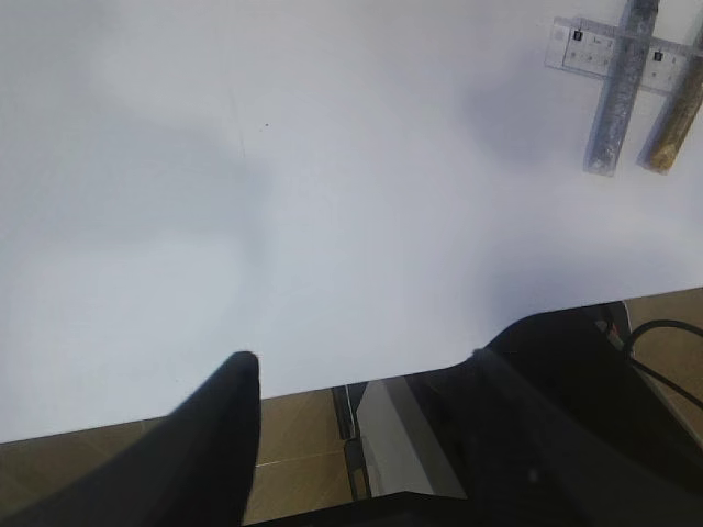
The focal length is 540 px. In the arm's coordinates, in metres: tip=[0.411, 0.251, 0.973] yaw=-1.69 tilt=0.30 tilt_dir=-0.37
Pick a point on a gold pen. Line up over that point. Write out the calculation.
Gold pen: at (673, 122)
Where the gripper would land: (331, 273)
Error right in the image ≈ 0.205 m
Error up in the image ≈ 0.091 m
Image right, in the arm's axes = (cos(yaw), sin(yaw)) = (cos(-1.69), sin(-1.69)) = (-0.119, -0.993)
Image up, in the arm's axes = (-sin(yaw), cos(yaw)) = (0.993, -0.119)
Move = error right · image right + error up · image up = 0.205 · (-0.119, -0.993) + 0.091 · (0.993, -0.119) = (0.066, -0.214) m
New position = tip + move = (0.411, 0.251) + (0.066, -0.214) = (0.477, 0.037) m
Length of the move = √(0.066² + (-0.214)²) = 0.224 m
Lined up before moving (within 0.02 m)? 0.224 ≥ 0.02, so no
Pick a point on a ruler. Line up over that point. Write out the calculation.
Ruler: at (582, 47)
Where the gripper would land: (331, 273)
Error right in the image ≈ 0.150 m
Error up in the image ≈ 0.135 m
Image right, in the arm's axes = (cos(yaw), sin(yaw)) = (cos(-1.69), sin(-1.69)) = (-0.119, -0.993)
Image up, in the arm's axes = (-sin(yaw), cos(yaw)) = (0.993, -0.119)
Move = error right · image right + error up · image up = 0.150 · (-0.119, -0.993) + 0.135 · (0.993, -0.119) = (0.116, -0.165) m
New position = tip + move = (0.411, 0.251) + (0.116, -0.165) = (0.527, 0.086) m
Length of the move = √(0.116² + (-0.165)²) = 0.202 m
Lined up before moving (within 0.02 m)? 0.202 ≥ 0.02, so no
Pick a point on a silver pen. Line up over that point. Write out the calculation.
Silver pen: at (620, 87)
Where the gripper would land: (331, 273)
Error right in the image ≈ 0.171 m
Error up in the image ≈ 0.111 m
Image right, in the arm's axes = (cos(yaw), sin(yaw)) = (cos(-1.69), sin(-1.69)) = (-0.119, -0.993)
Image up, in the arm's axes = (-sin(yaw), cos(yaw)) = (0.993, -0.119)
Move = error right · image right + error up · image up = 0.171 · (-0.119, -0.993) + 0.111 · (0.993, -0.119) = (0.090, -0.183) m
New position = tip + move = (0.411, 0.251) + (0.090, -0.183) = (0.501, 0.068) m
Length of the move = √(0.090² + (-0.183)²) = 0.204 m
Lined up before moving (within 0.02 m)? 0.204 ≥ 0.02, so no
